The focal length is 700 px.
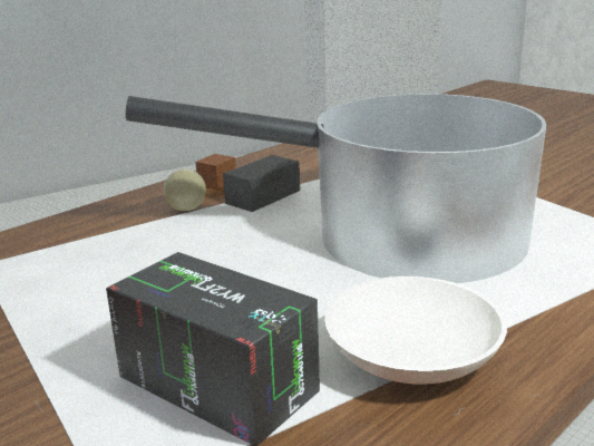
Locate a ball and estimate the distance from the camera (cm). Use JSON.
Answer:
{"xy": [184, 190], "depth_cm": 71.9}

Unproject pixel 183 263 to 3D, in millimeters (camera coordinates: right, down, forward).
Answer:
(-77, 28, 472)

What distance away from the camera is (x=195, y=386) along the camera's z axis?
0.421 m

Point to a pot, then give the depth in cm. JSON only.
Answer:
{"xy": [406, 191], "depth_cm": 54.8}

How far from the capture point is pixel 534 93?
119.6cm

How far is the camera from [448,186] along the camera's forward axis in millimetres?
540

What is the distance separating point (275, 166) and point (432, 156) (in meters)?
0.262

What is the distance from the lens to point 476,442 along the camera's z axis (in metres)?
0.404

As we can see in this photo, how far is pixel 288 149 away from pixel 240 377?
0.579 m

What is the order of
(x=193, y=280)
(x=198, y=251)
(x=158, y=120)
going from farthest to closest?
(x=198, y=251)
(x=158, y=120)
(x=193, y=280)

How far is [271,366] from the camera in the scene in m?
0.398

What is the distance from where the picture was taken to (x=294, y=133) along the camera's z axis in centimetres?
61.2

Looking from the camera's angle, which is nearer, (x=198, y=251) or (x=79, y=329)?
(x=79, y=329)

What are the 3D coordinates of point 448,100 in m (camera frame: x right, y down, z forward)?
(0.154, -0.124, 0.704)

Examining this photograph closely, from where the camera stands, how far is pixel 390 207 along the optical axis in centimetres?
55.9

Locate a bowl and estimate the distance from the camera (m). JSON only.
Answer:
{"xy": [415, 328], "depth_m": 0.509}

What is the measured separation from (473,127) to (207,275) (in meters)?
0.366

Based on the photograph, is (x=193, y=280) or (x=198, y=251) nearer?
(x=193, y=280)

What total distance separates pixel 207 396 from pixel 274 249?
250mm

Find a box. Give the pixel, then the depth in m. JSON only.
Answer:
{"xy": [217, 343], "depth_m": 0.393}

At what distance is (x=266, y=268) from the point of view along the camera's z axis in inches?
24.23
